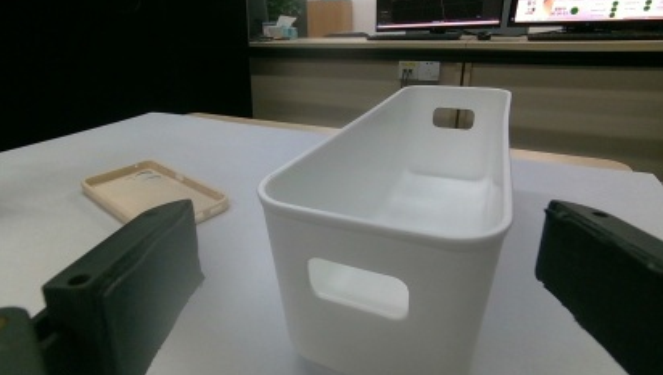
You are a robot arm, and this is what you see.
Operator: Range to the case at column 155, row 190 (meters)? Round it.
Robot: ~0.37 m
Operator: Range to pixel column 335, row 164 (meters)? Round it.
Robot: ~0.22 m
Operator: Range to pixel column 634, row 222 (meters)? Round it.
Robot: ~0.30 m
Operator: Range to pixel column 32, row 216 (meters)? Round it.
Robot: ~0.33 m
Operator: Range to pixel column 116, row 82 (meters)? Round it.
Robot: ~1.44 m
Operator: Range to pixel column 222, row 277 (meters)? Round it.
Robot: ~0.24 m
